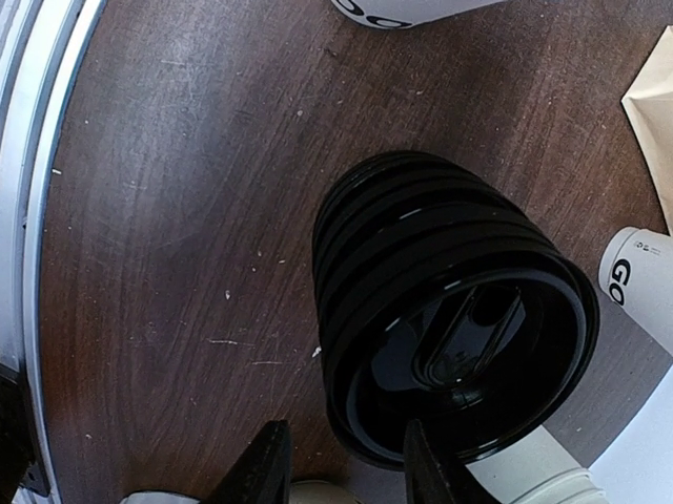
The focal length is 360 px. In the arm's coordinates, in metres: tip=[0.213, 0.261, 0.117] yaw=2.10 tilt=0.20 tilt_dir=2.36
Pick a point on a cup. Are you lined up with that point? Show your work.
Cup: pixel (636, 265)
Going straight down, the gripper lands at: (346, 434)
Gap right in the image: about 0.226 m
Gap up in the image: about 0.000 m
Image right, in the arm's axes = (cos(yaw), sin(yaw)) = (cos(2.10), sin(2.10)) = (-0.505, 0.863)
Image up, in the arm's axes = (-sin(yaw), cos(yaw)) = (-0.863, -0.505)
Move = gap right * image right + gap up * image up = 0.226 * (-0.505, 0.863) + 0.000 * (-0.863, -0.505) = (-0.114, 0.195) m
Goal = tip + move = (0.213, 0.261) + (-0.114, 0.195) = (0.099, 0.456) m
Distance to move = sqrt((-0.114)^2 + 0.195^2) = 0.226 m
Lined up (within 0.02 m)? 0.226 >= 0.02, so no
